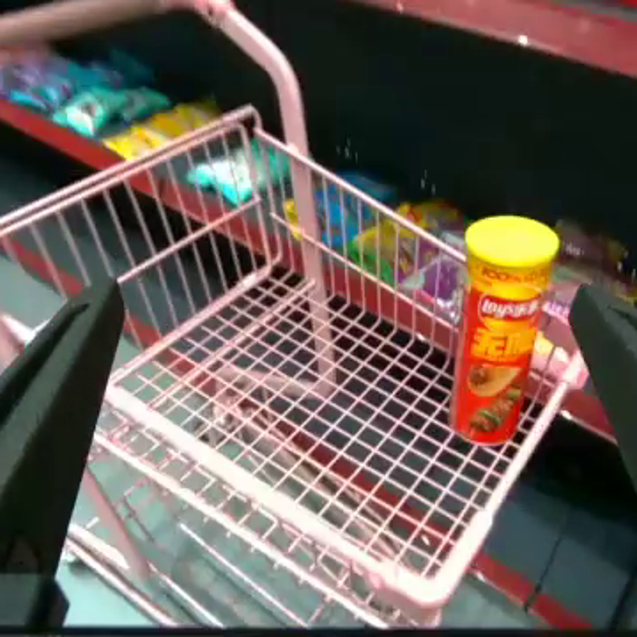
1. Let me know the depth of the yellow lid at x=510, y=241. I need it in millimetres. Leave out the unit.
442
2. How much is the width of the yellow lid at x=510, y=241, in millimetres? Leave out the unit.
69
